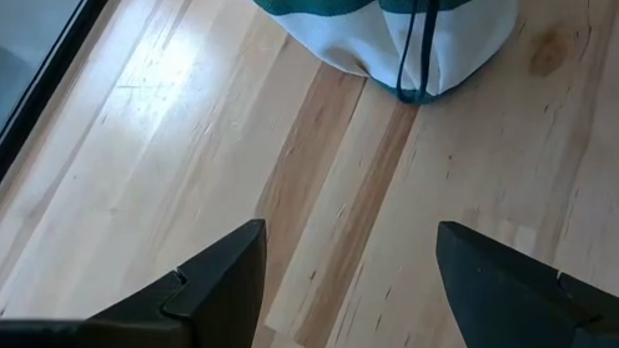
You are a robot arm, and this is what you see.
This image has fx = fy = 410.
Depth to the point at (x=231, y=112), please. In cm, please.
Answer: 34.2 cm
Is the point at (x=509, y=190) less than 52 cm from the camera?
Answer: yes
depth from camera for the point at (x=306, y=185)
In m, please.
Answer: 0.290 m
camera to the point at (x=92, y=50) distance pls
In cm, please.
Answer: 45.8 cm
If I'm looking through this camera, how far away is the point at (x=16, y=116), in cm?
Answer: 44.3 cm
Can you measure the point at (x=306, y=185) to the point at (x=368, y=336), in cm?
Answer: 10.8 cm
